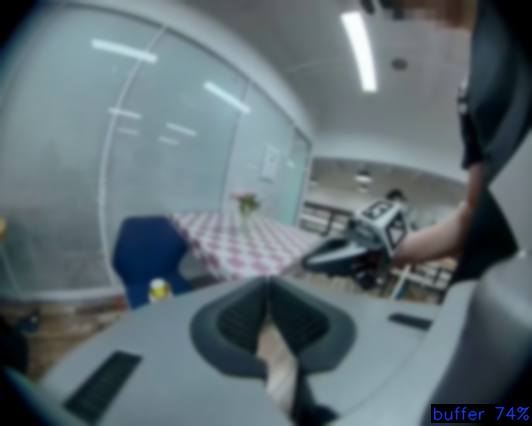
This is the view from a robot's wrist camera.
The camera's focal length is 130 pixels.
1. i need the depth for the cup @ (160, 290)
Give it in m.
0.57 metres
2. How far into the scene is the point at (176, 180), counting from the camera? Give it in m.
1.06 metres
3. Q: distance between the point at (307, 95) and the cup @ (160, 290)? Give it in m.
3.69 metres
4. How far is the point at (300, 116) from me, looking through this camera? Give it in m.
2.19 metres
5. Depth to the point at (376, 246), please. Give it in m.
0.17 metres
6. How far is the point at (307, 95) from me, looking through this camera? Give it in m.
2.23 metres
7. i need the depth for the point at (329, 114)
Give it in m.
2.68 metres
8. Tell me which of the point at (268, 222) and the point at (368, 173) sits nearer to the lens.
the point at (268, 222)
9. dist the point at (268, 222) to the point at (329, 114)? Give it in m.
3.20 metres
